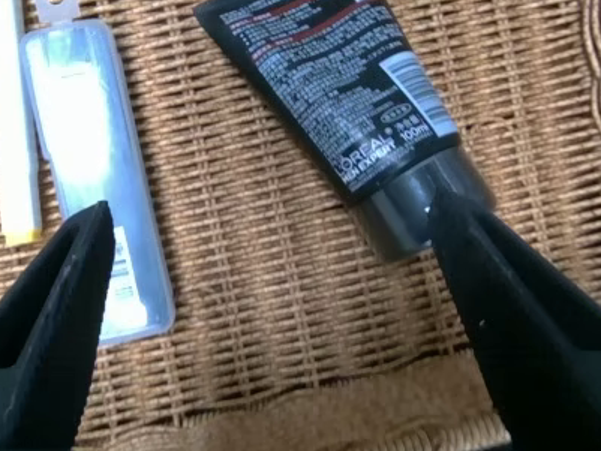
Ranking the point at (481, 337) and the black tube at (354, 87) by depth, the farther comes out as the black tube at (354, 87).
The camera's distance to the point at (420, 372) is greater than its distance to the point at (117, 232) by 0.029 meters.
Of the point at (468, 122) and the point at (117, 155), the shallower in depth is the point at (117, 155).
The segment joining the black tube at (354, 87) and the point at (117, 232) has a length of 0.105 meters.
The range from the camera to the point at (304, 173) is 0.210 meters.
